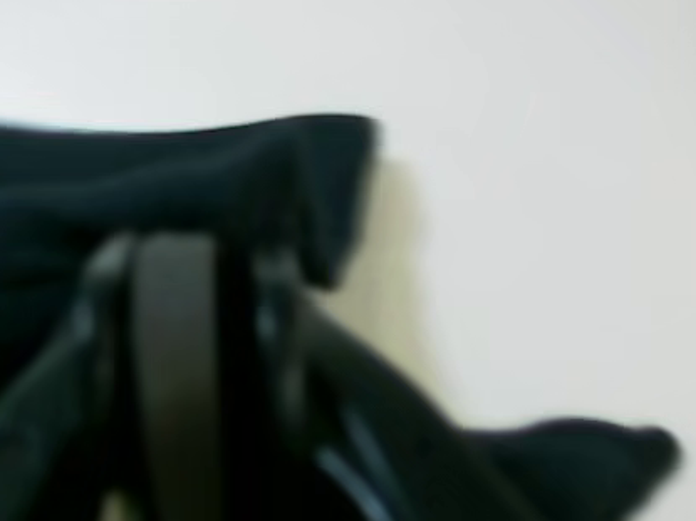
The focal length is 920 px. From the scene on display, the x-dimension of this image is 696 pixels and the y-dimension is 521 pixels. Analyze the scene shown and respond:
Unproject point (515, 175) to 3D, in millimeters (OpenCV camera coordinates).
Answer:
(40, -20, 241)

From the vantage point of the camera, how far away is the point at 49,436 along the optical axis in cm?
8.2

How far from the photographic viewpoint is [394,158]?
245 mm

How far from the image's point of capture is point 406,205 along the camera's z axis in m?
0.237

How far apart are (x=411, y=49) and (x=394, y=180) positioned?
4.4 centimetres

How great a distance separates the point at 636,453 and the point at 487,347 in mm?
39

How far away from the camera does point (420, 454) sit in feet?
0.260

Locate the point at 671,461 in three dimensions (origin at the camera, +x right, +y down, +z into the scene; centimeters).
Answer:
(6.7, 4.3, 20.2)

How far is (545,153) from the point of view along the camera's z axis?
244 millimetres

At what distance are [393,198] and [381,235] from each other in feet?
0.038

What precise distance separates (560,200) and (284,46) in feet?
0.292

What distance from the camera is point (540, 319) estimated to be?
0.220 meters

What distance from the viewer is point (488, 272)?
0.227m

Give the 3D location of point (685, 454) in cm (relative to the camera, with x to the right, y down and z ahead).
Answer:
(7.1, 4.2, 20.3)

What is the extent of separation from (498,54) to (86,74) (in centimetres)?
11.5

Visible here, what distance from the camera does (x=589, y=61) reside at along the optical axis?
0.259 meters

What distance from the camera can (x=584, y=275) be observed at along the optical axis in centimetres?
22.5
